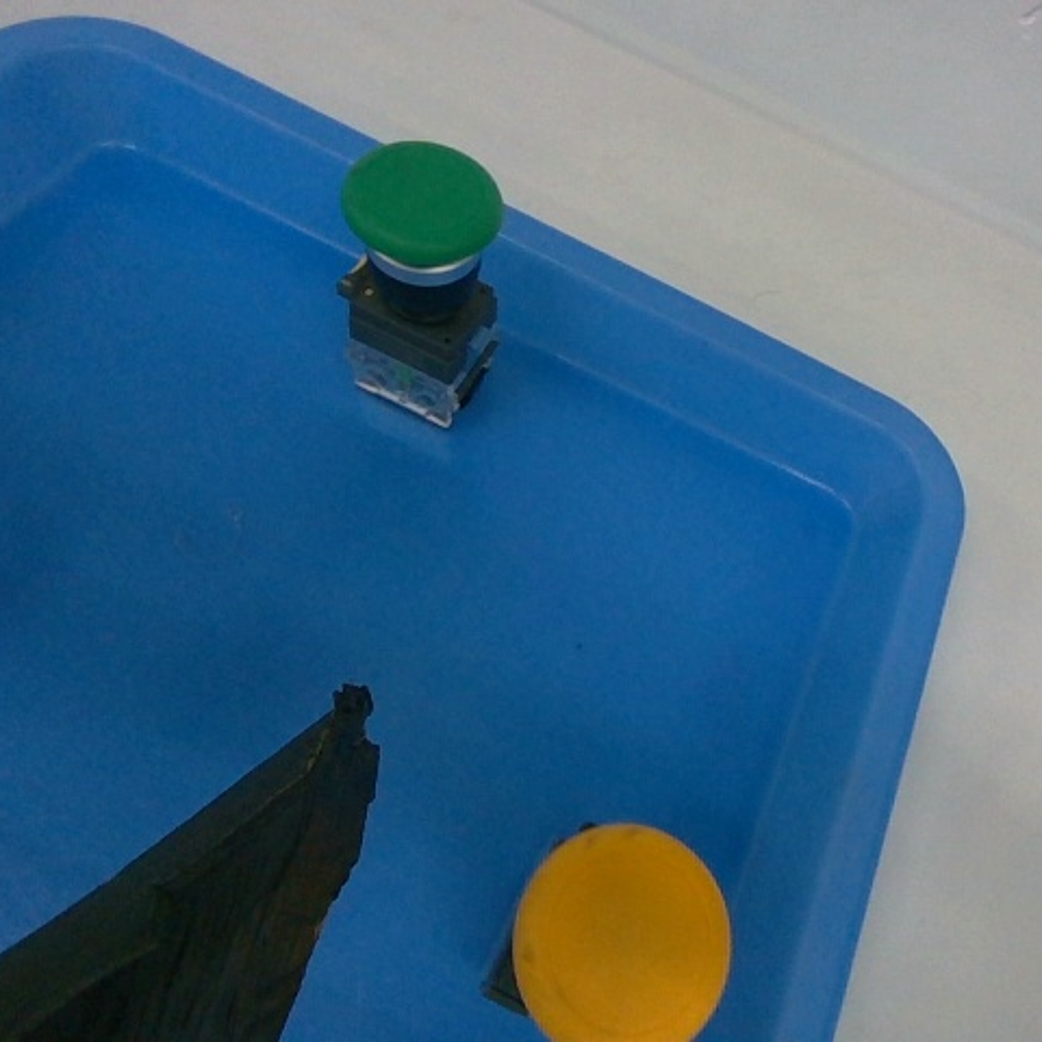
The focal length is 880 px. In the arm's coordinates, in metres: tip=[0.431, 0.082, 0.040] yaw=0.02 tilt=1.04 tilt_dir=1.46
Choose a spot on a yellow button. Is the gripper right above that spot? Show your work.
Yellow button: pixel (619, 936)
Where the gripper would land: (624, 839)
Error right in the picture ≈ 0.000 m
Error up in the picture ≈ -0.016 m
Picture right, in the arm's axes = (cos(yaw), sin(yaw)) = (cos(0.02), sin(0.02)) = (1.000, 0.020)
Picture up, in the arm's axes = (-sin(yaw), cos(yaw)) = (-0.020, 1.000)
Move = error right × picture right + error up × picture up = 0.000 × (1.000, 0.020) + (-0.016) × (-0.020, 1.000) = (0.000, -0.016) m
Target = tip + move = (0.431, 0.082) + (0.000, -0.016) = (0.431, 0.066) m
Distance to move = √(0.000² + (-0.016)²) = 0.016 m
Lined up (within 0.02 m)? 0.016 < 0.02, so yes
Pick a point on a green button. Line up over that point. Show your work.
Green button: pixel (422, 205)
Where the gripper would land: (624, 839)
Error right in the picture ≈ -0.055 m
Error up in the picture ≈ 0.140 m
Picture right, in the arm's axes = (cos(yaw), sin(yaw)) = (cos(0.02), sin(0.02)) = (1.000, 0.020)
Picture up, in the arm's axes = (-sin(yaw), cos(yaw)) = (-0.020, 1.000)
Move = error right × picture right + error up × picture up = -0.055 × (1.000, 0.020) + 0.140 × (-0.020, 1.000) = (-0.058, 0.139) m
Target = tip + move = (0.431, 0.082) + (-0.058, 0.139) = (0.373, 0.221) m
Distance to move = √((-0.058)² + 0.139²) = 0.151 m
Lined up to begin with (within 0.02 m)? 0.151 ≥ 0.02, so no
